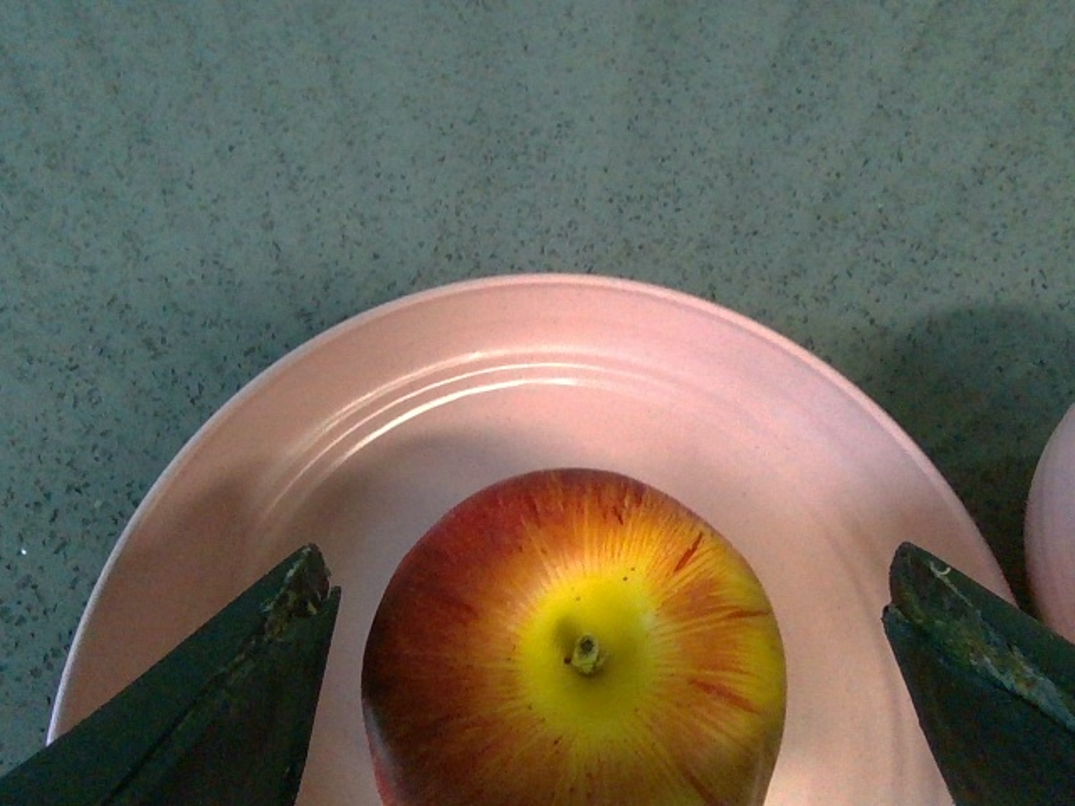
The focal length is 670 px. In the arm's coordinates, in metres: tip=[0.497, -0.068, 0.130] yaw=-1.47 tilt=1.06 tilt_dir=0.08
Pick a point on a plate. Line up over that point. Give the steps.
Plate: at (504, 378)
Where the gripper would land: (596, 553)
Gap right in the image ≈ -0.015 m
Gap up in the image ≈ 0.067 m
Image right, in the arm's axes = (cos(yaw), sin(yaw)) = (cos(-1.47), sin(-1.47)) = (0.101, -0.995)
Image up, in the arm's axes = (-sin(yaw), cos(yaw)) = (0.995, 0.101)
Move = gap right × image right + gap up × image up = -0.015 × (0.101, -0.995) + 0.067 × (0.995, 0.101) = (0.065, 0.022) m
Goal = tip + move = (0.497, -0.068) + (0.065, 0.022) = (0.562, -0.046) m
Length of the move = √(0.065² + 0.022²) = 0.069 m
Lined up before moving (within 0.02 m)? 0.069 ≥ 0.02, so no
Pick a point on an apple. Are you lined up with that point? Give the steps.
Apple: at (573, 647)
Where the gripper would land: (596, 553)
Gap right in the image ≈ -0.003 m
Gap up in the image ≈ -0.014 m
Image right, in the arm's axes = (cos(yaw), sin(yaw)) = (cos(-1.47), sin(-1.47)) = (0.101, -0.995)
Image up, in the arm's axes = (-sin(yaw), cos(yaw)) = (0.995, 0.101)
Move = gap right × image right + gap up × image up = -0.003 × (0.101, -0.995) + (-0.014) × (0.995, 0.101) = (-0.014, 0.002) m
Goal = tip + move = (0.497, -0.068) + (-0.014, 0.002) = (0.483, -0.066) m
Length of the move = √((-0.014)² + 0.002²) = 0.014 m
Lined up (within 0.02 m)? 0.014 < 0.02, so yes
